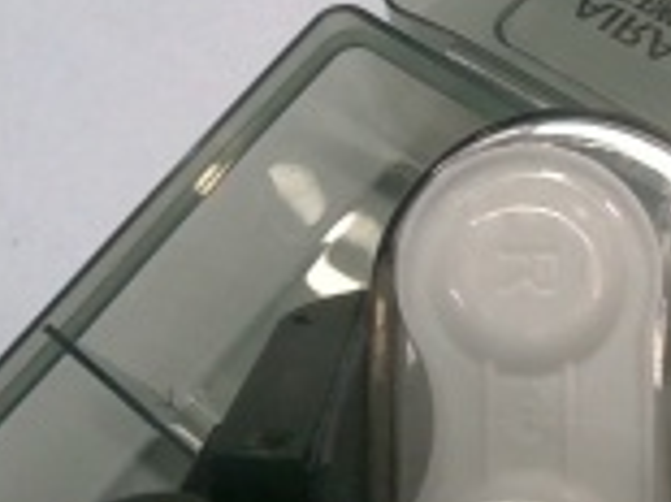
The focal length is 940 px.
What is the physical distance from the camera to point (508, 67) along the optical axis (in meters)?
0.178

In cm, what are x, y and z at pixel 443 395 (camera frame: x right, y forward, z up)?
(0.9, 7.8, -1.2)

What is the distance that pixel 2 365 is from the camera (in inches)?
7.24

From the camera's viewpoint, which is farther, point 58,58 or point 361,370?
point 58,58

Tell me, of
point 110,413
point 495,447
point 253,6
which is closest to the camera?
point 495,447

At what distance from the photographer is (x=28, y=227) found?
0.197m

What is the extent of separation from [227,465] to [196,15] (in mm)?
155

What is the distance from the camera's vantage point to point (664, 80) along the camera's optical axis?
0.170 m

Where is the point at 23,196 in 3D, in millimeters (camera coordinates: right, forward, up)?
(-61, 200, 10)

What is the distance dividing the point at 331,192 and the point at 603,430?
0.364 ft

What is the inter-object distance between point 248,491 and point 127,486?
102 mm

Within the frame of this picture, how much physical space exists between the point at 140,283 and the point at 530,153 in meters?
0.117

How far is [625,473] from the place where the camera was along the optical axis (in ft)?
0.246

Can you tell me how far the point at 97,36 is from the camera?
0.702 ft

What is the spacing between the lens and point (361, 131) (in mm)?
185

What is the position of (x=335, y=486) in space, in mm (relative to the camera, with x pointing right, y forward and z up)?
(0, 73, -18)

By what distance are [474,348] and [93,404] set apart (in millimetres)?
113

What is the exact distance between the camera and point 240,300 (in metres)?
0.177

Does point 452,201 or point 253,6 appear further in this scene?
point 253,6

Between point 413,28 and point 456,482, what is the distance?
0.129 m

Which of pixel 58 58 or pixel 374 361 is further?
pixel 58 58

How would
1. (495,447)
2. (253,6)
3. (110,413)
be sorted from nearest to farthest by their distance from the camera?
(495,447) → (110,413) → (253,6)

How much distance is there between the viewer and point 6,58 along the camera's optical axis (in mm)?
218
